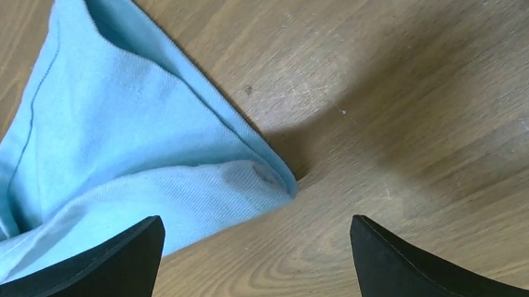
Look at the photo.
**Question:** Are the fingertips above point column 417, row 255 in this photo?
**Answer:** yes

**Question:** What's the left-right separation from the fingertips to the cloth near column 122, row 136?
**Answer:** left 8.5 cm

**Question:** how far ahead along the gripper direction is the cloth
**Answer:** 8.4 cm

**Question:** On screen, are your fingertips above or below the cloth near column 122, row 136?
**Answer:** below

